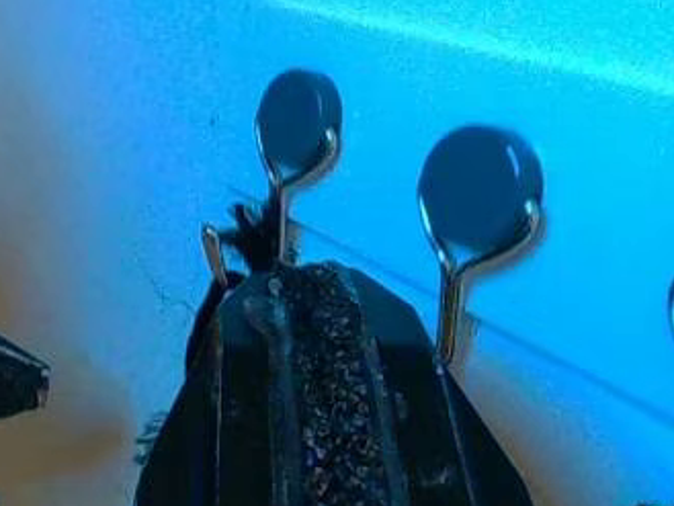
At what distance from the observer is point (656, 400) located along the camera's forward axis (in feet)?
0.34

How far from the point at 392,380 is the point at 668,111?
49 millimetres

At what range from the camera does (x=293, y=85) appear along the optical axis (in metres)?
0.15

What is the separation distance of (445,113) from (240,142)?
47mm

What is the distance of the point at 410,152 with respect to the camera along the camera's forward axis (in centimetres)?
12.8

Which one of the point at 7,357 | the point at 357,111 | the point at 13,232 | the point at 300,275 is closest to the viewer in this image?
the point at 300,275

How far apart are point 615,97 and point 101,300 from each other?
124 mm

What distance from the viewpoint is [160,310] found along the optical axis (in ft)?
0.57

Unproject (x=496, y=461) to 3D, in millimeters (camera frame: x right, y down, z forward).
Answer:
(14, 19, 81)

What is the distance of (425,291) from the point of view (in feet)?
0.41

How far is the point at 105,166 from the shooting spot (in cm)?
19.0

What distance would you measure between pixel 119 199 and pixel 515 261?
0.333 feet

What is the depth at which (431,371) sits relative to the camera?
0.287 feet

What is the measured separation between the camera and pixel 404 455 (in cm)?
7.6

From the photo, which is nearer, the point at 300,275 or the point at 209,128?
the point at 300,275

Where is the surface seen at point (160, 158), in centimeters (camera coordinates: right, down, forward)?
(-3.8, -2.0, 17.5)

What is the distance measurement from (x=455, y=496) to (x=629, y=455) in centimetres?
4.0

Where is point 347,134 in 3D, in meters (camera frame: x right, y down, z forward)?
(0.001, -0.020, 0.137)

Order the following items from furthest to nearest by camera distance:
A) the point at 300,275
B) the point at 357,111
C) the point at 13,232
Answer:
the point at 13,232, the point at 357,111, the point at 300,275

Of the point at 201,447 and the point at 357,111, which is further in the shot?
the point at 357,111

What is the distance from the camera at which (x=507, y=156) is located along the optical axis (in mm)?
117

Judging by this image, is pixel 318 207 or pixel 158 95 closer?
pixel 318 207

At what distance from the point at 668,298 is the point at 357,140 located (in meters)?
0.05
